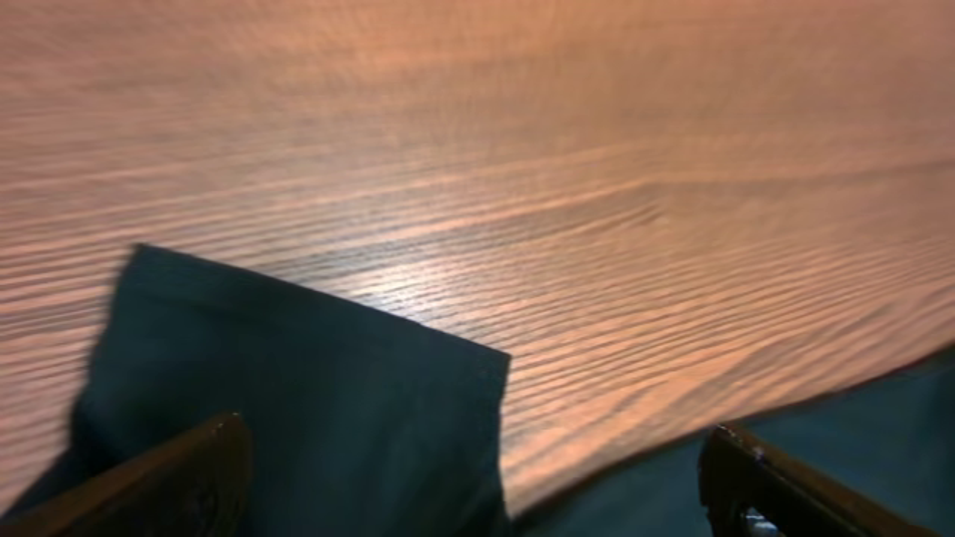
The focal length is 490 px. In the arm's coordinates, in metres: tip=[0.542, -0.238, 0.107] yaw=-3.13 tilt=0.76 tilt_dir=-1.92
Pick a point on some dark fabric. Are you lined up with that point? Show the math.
Dark fabric: pixel (363, 394)
Where the gripper would land if it went straight down: (390, 413)
Gap right in the image ≈ -0.012 m
Gap up in the image ≈ 0.008 m
Image right, in the arm's axes = (cos(yaw), sin(yaw)) = (cos(-3.13), sin(-3.13)) = (-1.000, -0.012)
Image up, in the arm's axes = (-sin(yaw), cos(yaw)) = (0.012, -1.000)
Move = gap right × image right + gap up × image up = -0.012 × (-1.000, -0.012) + 0.008 × (0.012, -1.000) = (0.012, -0.008) m
New position = tip + move = (0.542, -0.238) + (0.012, -0.008) = (0.554, -0.246) m
Distance to move = √(0.012² + (-0.008)²) = 0.014 m
Lined up (within 0.02 m)? 0.014 < 0.02, so yes
